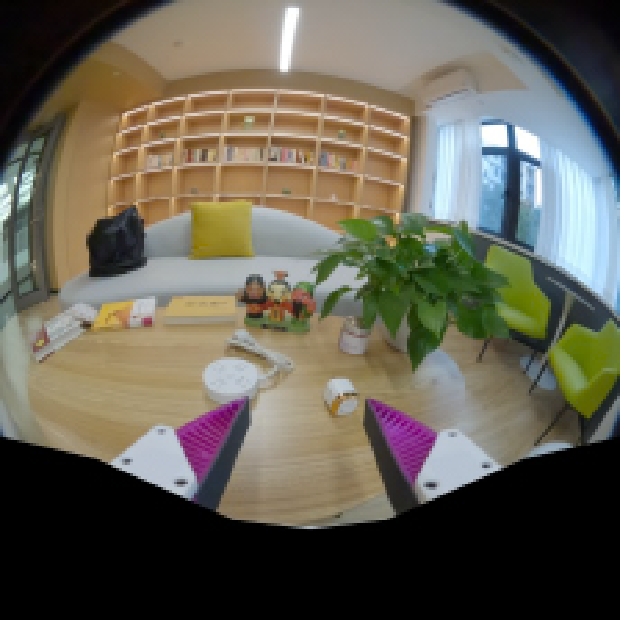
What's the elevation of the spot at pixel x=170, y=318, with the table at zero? Approx. 1.6 cm
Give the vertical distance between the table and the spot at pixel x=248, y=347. Approx. 1.9 cm
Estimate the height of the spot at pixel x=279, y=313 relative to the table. Approx. 3.4 cm
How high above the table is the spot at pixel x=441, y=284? Approx. 22.1 cm
